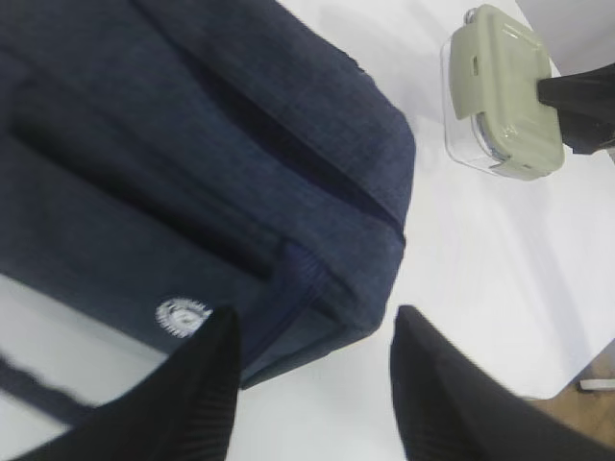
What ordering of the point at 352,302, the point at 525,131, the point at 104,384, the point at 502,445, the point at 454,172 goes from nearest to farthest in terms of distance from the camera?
the point at 502,445
the point at 352,302
the point at 104,384
the point at 525,131
the point at 454,172

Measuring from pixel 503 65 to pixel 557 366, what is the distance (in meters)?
0.30

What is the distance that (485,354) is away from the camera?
42.9cm

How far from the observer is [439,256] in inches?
17.63

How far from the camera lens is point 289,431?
0.31 metres

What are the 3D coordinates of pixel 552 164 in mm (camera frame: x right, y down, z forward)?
(196, -40, 382)

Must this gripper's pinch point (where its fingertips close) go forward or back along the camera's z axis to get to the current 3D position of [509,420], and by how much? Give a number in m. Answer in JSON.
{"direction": "back", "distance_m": 0.050}

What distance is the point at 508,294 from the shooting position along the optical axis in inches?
18.82

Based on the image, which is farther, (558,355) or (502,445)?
(558,355)

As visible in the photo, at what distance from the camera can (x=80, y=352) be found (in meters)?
0.27

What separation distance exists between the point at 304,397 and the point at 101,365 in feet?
0.43

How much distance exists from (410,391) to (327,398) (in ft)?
0.80

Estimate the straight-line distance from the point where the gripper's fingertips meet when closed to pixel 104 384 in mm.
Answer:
195

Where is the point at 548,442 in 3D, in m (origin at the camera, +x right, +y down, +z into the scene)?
(0.032, 0.031, 0.064)

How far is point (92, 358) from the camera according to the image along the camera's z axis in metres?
0.27

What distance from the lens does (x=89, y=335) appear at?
0.27 meters

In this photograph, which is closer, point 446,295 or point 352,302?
point 352,302

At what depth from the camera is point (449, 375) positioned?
0.08m

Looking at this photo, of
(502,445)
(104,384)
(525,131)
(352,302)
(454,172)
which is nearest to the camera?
(502,445)

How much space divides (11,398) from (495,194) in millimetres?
476

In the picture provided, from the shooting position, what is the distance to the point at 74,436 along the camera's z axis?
67 mm

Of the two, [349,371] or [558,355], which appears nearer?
[349,371]

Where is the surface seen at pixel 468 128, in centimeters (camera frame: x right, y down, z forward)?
(12.5, -6.7, 36.9)

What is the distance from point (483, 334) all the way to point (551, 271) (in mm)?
149

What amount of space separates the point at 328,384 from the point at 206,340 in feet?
0.84

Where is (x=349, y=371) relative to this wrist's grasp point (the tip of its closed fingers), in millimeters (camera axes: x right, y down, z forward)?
(28, 78, 224)

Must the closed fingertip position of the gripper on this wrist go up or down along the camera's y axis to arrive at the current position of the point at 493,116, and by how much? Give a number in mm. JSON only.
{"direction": "up", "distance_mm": 109}
